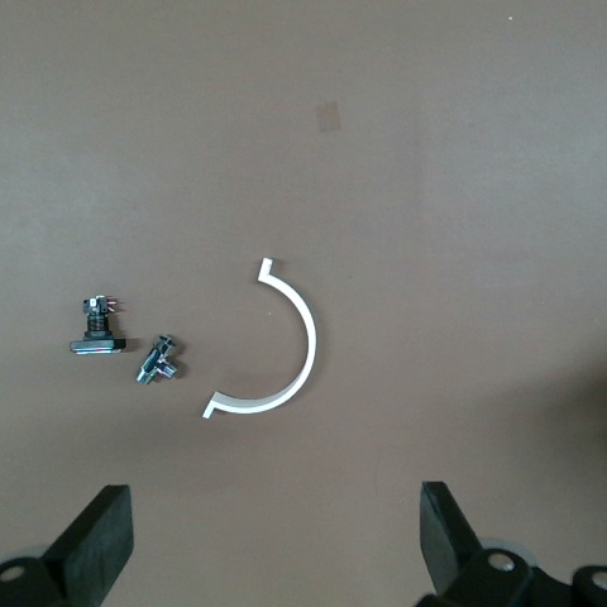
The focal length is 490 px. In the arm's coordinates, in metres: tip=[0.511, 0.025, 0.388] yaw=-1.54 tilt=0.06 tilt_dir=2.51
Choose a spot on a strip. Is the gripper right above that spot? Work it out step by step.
Strip: pixel (311, 339)
Spot straight below the gripper: (314, 315)
Error right in the picture ≈ -0.004 m
Error up in the picture ≈ -0.026 m
Picture right, in the arm's axes = (cos(yaw), sin(yaw)) = (cos(-1.54), sin(-1.54)) = (0.031, -1.000)
Picture up, in the arm's axes = (-sin(yaw), cos(yaw)) = (1.000, 0.031)
Move = error right × picture right + error up × picture up = -0.004 × (0.031, -1.000) + (-0.026) × (1.000, 0.031) = (-0.026, 0.003) m
New position = tip + move = (0.511, 0.025) + (-0.026, 0.003) = (0.485, 0.028) m
Distance to move = √((-0.026)² + 0.003²) = 0.026 m
Lined up (within 0.02 m)? 0.026 ≥ 0.02, so no
